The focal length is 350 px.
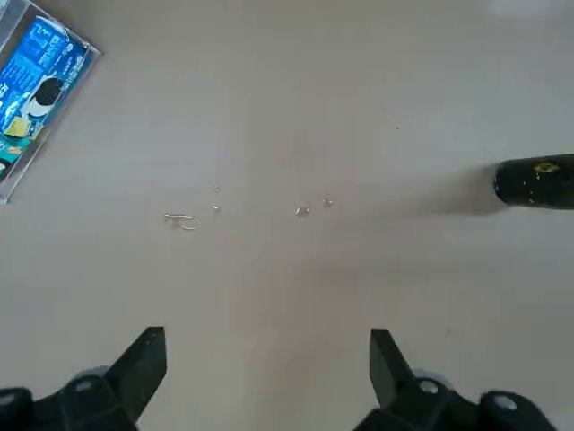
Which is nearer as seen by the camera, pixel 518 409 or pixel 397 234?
pixel 518 409

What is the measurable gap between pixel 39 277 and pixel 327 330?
533 millimetres

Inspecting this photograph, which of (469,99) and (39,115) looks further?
(469,99)

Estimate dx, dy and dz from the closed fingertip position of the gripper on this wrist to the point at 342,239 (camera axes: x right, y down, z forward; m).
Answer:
(0.106, -0.016, 0.482)

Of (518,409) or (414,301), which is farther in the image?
(414,301)

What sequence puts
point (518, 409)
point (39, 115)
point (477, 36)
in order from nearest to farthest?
point (518, 409) → point (39, 115) → point (477, 36)

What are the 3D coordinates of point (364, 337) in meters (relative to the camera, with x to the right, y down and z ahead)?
(0.144, 0.221, 0.659)

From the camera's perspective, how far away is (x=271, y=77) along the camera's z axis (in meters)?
0.603

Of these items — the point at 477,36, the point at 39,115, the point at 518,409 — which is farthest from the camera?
the point at 477,36

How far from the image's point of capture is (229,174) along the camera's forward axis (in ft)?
2.020

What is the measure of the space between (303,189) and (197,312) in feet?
0.978

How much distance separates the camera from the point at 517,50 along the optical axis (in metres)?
0.619

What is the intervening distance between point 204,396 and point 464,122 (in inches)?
27.59

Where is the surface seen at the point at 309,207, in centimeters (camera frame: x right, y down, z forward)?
(3.8, -2.3, 62.9)

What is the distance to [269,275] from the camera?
638 millimetres

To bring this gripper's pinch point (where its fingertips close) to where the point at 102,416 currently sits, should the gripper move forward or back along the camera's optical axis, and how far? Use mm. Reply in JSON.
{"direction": "back", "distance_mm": 76}

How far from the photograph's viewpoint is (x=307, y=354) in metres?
0.657

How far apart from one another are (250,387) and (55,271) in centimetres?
41.5

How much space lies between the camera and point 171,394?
652 mm

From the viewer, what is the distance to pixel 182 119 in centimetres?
60.2

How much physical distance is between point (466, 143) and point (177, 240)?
0.554 meters

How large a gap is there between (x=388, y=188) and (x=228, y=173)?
29.0 centimetres

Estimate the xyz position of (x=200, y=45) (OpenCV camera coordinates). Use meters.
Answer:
(-0.151, -0.299, 0.591)

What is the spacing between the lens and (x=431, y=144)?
628 millimetres

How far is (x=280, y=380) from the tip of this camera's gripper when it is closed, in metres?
0.564

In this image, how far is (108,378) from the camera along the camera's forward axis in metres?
0.108

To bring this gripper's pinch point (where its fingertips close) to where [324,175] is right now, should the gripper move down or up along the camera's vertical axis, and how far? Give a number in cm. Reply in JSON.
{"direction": "up", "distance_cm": 13.1}
